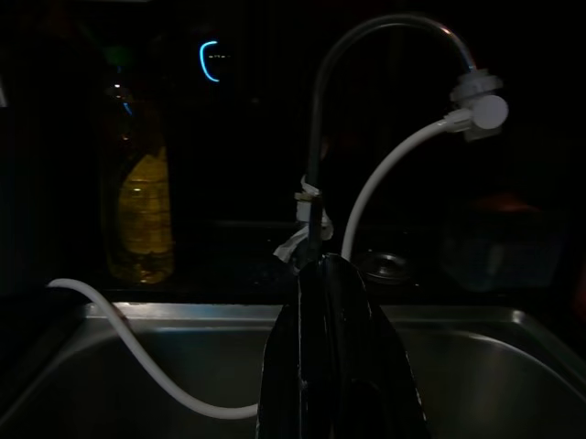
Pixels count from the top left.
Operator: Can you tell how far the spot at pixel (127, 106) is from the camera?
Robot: Its depth is about 383 mm.
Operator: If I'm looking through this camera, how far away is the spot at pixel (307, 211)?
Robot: It's roughly 430 mm from the lens.
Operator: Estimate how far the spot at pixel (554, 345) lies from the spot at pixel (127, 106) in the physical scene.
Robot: It comes to 508 mm.
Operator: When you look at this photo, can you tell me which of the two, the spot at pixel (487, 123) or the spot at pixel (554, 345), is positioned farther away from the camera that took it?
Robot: The spot at pixel (554, 345), by depth.
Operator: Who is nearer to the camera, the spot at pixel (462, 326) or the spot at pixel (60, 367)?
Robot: That would be the spot at pixel (60, 367).
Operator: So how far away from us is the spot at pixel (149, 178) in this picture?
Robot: About 413 mm.
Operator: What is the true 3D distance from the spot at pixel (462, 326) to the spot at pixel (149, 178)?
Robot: About 397 mm, straight-line.
